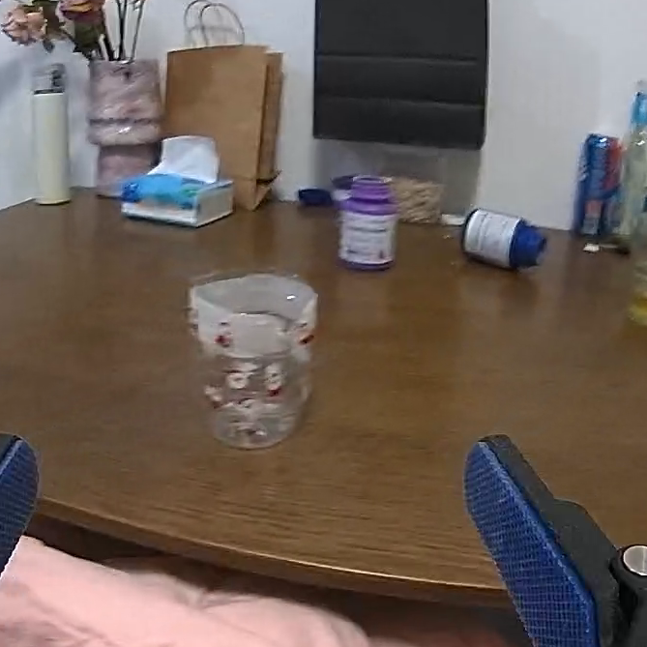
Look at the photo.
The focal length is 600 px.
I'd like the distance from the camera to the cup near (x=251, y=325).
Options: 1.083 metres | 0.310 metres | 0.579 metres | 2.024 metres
0.310 metres
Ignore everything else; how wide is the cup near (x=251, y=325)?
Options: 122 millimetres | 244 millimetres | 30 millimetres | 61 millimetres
61 millimetres
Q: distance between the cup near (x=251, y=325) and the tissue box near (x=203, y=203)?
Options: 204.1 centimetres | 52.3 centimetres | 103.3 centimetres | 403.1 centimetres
52.3 centimetres
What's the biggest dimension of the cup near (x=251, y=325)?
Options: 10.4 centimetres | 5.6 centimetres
10.4 centimetres
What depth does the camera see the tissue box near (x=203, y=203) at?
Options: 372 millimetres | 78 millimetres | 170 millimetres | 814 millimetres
814 millimetres
